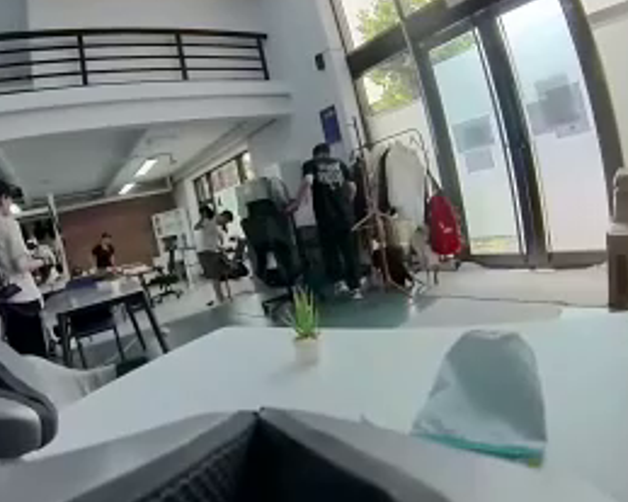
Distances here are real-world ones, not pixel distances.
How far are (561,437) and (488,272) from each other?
347.4cm

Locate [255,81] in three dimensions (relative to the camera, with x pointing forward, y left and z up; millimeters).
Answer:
(4443, 725, 2229)

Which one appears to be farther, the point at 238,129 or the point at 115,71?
the point at 238,129

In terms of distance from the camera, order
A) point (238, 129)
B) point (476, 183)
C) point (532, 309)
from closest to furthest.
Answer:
1. point (532, 309)
2. point (476, 183)
3. point (238, 129)

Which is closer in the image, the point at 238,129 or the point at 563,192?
the point at 563,192

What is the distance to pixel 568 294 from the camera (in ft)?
8.245

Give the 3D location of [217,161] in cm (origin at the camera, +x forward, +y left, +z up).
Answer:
(563.4, 155.2, 145.5)

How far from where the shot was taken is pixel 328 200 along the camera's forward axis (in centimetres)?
367.6

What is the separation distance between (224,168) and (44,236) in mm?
2953

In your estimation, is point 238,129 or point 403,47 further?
point 238,129

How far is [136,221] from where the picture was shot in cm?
543.9

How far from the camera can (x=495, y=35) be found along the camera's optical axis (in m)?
2.950

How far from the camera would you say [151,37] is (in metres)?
3.798

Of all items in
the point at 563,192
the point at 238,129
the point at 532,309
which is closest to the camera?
the point at 532,309

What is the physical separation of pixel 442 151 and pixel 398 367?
11.468ft

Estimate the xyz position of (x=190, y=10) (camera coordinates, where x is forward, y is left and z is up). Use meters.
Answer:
(4.072, 1.566, 3.194)

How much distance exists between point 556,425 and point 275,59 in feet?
17.182

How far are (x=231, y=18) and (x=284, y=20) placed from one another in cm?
80.0

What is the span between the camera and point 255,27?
467.3 cm

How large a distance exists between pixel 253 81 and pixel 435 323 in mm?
3656

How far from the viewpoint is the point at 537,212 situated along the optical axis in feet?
10.316

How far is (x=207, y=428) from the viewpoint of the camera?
9.3cm

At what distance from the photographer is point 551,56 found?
105.87 inches
